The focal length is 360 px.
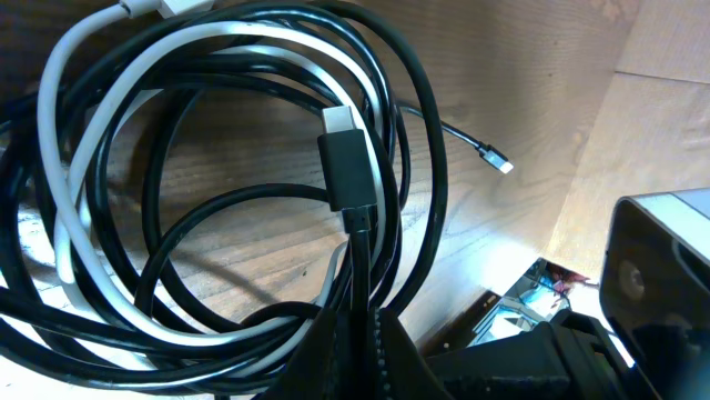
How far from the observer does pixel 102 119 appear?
0.279 feet

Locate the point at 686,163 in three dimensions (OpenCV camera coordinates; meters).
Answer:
(0.591, -0.066, 0.641)

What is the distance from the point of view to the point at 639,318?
0.092 meters

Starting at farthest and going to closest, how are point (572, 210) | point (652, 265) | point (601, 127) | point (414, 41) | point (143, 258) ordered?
1. point (572, 210)
2. point (601, 127)
3. point (414, 41)
4. point (143, 258)
5. point (652, 265)

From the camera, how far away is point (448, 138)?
0.874 feet

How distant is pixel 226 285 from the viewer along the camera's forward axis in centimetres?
15.7

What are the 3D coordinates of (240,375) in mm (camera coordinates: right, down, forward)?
(-36, 53, 109)

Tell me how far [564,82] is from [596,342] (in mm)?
420

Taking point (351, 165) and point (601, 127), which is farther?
point (601, 127)

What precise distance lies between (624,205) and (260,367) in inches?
4.33

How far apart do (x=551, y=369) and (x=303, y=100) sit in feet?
0.393

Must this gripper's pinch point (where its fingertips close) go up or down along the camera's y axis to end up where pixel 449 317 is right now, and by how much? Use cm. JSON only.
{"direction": "down", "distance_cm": 11.0}

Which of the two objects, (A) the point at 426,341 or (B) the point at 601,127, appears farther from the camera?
(B) the point at 601,127

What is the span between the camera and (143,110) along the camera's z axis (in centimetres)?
10.6

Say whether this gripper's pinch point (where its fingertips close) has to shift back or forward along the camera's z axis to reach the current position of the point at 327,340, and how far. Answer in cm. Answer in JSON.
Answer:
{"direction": "back", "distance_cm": 2.2}

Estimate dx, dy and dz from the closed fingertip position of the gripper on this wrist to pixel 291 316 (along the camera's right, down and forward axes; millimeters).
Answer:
(-20, 3, 18)

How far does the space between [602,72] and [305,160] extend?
2.148 feet

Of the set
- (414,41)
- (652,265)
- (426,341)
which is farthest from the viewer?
(426,341)

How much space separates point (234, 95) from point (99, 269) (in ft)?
0.230

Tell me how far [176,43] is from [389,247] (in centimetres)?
8.3

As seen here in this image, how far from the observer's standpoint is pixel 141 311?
0.096m

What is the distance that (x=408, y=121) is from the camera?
0.215 meters

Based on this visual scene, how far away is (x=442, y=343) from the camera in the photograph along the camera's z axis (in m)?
0.456

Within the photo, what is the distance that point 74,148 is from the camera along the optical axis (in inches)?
3.59

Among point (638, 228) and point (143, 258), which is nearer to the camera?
point (638, 228)

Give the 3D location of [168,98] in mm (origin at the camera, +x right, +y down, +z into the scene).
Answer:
(-58, -31, 110)

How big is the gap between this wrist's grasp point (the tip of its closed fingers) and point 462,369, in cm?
4.0
